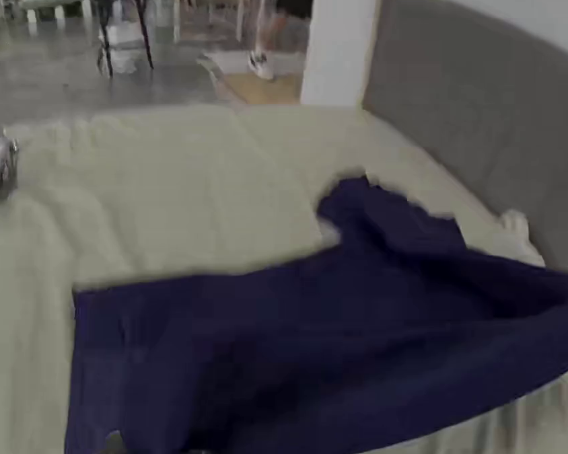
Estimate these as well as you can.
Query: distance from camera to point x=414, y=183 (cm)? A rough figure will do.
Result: It's about 79 cm away.
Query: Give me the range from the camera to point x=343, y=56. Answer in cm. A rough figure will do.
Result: Close to 125 cm.
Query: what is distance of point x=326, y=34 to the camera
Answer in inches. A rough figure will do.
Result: Somewhere near 52 in.
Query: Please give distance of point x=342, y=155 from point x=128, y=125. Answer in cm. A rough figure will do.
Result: They're about 46 cm apart.
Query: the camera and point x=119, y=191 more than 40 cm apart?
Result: yep
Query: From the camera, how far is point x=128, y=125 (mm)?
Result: About 774 mm.
